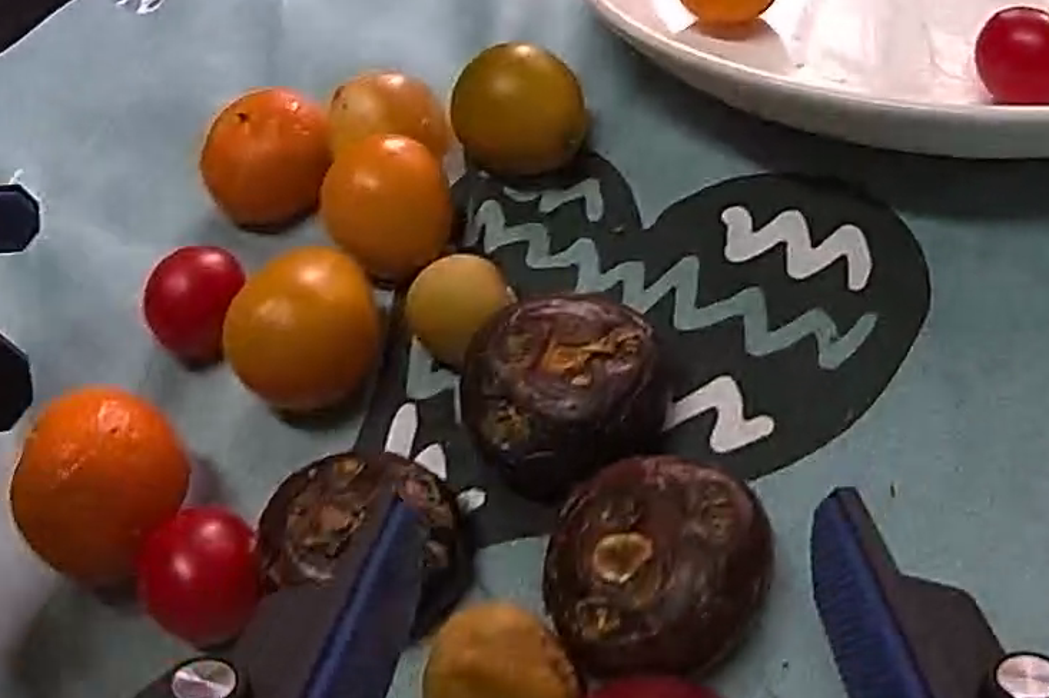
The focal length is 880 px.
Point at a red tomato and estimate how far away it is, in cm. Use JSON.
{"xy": [191, 292], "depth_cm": 21.6}
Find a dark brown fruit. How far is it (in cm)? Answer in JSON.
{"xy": [660, 557], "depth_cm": 14.4}
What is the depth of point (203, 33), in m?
0.369
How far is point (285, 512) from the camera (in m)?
0.162
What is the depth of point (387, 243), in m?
0.223
